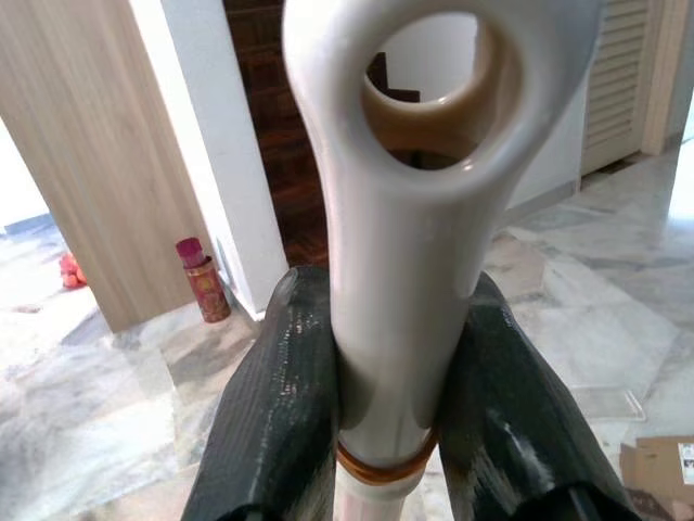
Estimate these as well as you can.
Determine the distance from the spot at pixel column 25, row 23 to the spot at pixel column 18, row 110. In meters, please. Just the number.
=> 0.23
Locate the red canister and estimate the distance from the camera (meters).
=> column 204, row 279, 1.47 meters
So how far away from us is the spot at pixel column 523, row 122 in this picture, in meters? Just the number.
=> 0.06
